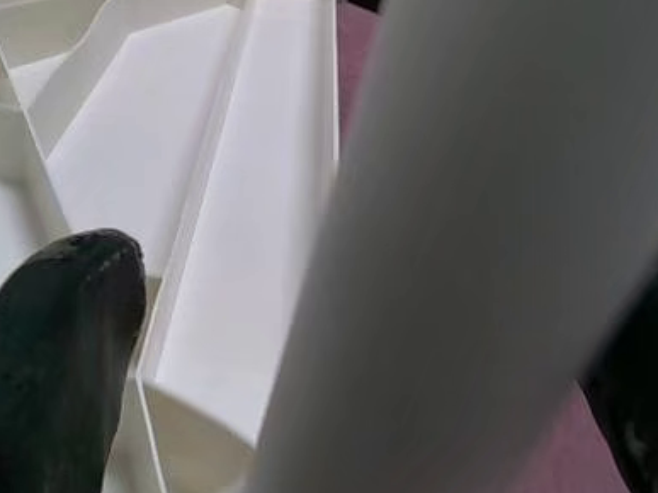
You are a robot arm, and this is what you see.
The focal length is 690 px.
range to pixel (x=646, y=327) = 7.6 centimetres
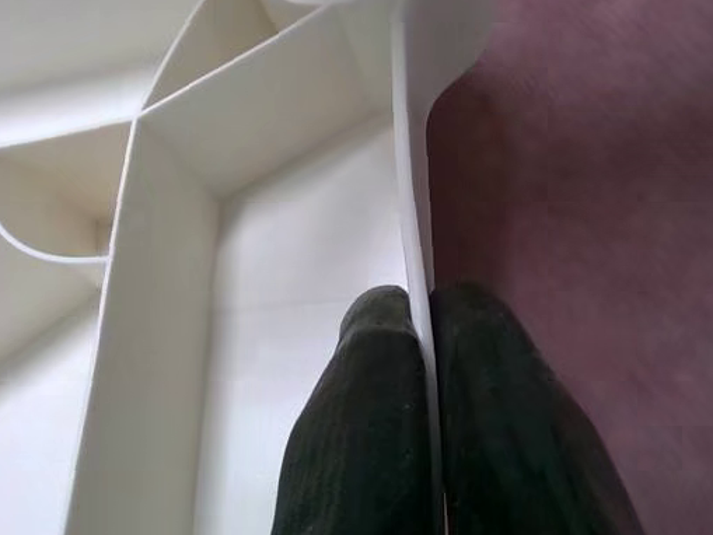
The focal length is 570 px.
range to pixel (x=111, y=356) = 12.3 centimetres
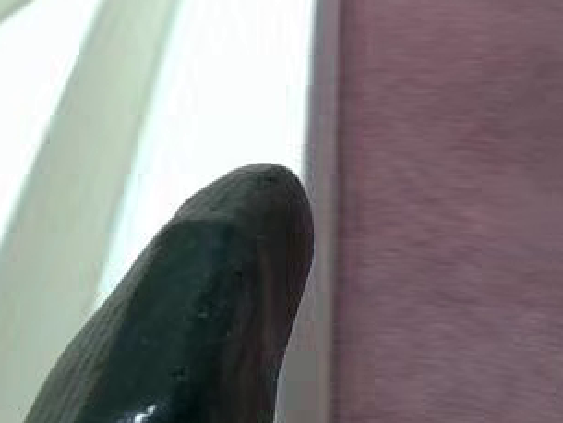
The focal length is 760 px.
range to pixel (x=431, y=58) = 22.4 centimetres
